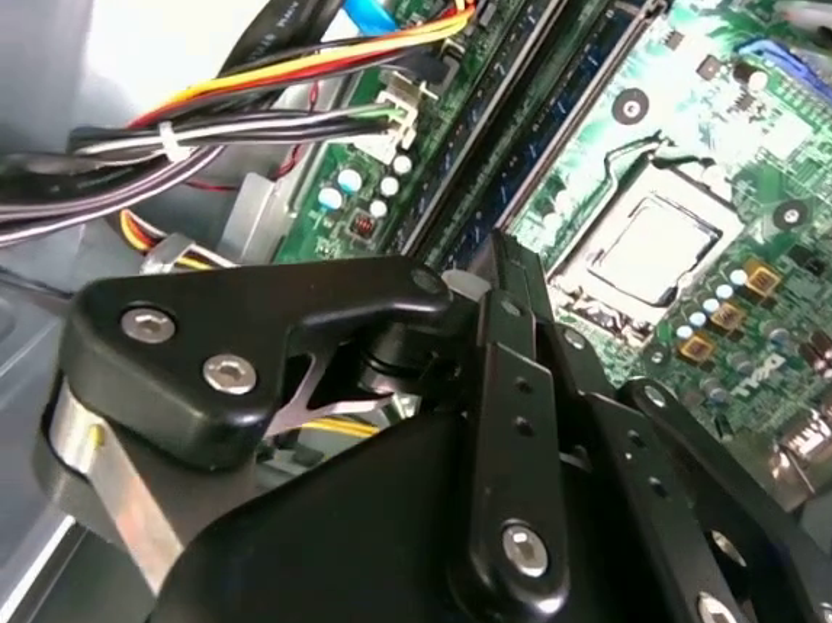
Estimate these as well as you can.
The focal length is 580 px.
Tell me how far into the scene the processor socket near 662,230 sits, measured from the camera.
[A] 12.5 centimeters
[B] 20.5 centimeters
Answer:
B
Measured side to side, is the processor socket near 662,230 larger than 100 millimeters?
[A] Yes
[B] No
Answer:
B
